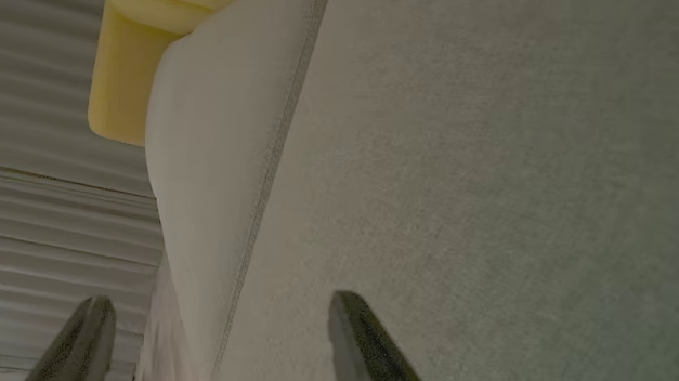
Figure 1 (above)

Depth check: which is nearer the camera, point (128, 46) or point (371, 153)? point (371, 153)
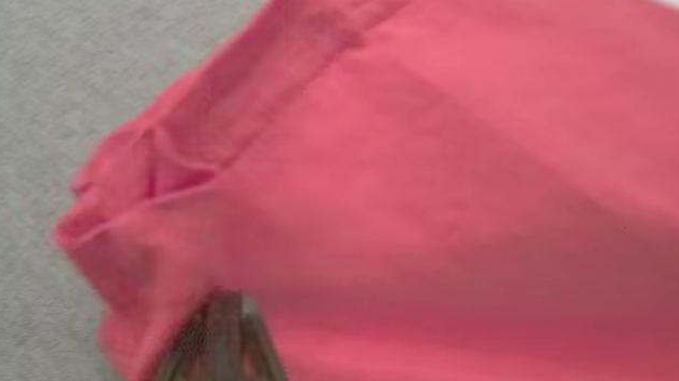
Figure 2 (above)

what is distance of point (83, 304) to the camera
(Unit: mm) 128
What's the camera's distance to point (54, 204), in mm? 147
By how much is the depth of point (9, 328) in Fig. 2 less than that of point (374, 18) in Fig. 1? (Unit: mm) 188
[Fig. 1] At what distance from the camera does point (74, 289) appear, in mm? 3660
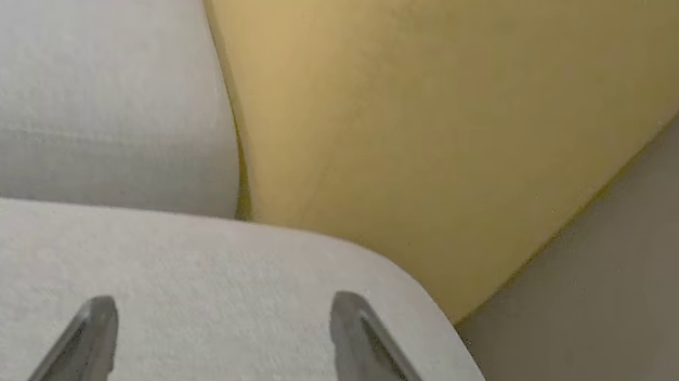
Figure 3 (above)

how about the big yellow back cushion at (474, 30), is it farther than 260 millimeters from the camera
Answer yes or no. yes
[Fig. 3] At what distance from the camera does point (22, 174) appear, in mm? 372
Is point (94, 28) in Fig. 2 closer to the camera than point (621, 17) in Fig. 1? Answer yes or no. no
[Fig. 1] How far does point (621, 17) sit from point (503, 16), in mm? 50
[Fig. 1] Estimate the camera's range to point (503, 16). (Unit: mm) 212
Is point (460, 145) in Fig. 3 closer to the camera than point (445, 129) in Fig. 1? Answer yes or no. no
